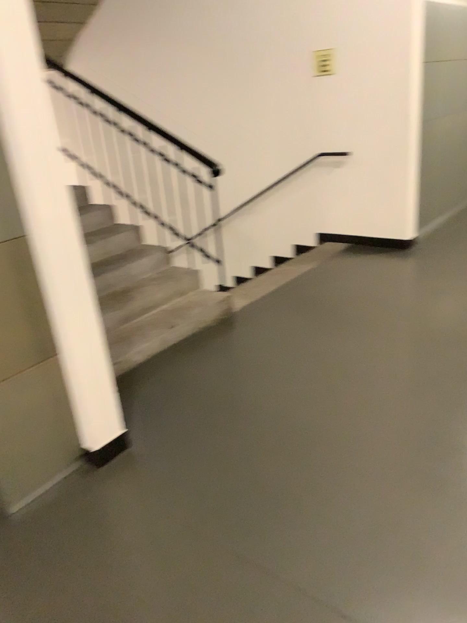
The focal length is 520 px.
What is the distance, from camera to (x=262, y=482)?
214 cm

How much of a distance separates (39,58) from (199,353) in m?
1.96

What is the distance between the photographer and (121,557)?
185 cm

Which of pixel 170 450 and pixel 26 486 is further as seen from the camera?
pixel 170 450

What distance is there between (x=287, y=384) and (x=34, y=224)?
5.14ft

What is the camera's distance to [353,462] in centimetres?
219

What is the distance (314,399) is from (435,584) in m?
1.14

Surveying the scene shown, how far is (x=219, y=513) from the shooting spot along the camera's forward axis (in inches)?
78.7

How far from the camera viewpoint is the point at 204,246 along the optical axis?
400 cm

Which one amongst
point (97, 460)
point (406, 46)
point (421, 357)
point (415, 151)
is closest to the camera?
point (97, 460)

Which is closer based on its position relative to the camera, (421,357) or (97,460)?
(97,460)

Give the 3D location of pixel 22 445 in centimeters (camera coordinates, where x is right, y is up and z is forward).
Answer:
(-85, -57, 208)

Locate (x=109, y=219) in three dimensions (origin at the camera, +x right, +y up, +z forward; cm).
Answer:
(-100, 70, 421)

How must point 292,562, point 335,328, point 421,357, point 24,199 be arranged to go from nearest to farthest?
point 292,562 → point 24,199 → point 421,357 → point 335,328

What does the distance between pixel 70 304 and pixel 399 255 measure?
346 centimetres

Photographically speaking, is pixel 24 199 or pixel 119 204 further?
pixel 119 204

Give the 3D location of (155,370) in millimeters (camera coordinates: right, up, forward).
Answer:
(-465, -395, 3131)

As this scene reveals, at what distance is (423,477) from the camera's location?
2.07 meters

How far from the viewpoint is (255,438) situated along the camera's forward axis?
2416mm

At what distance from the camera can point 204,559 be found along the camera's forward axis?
1.80m

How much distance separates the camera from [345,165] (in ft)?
16.3

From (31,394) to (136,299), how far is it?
154 cm

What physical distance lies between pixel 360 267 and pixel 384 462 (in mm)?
2582
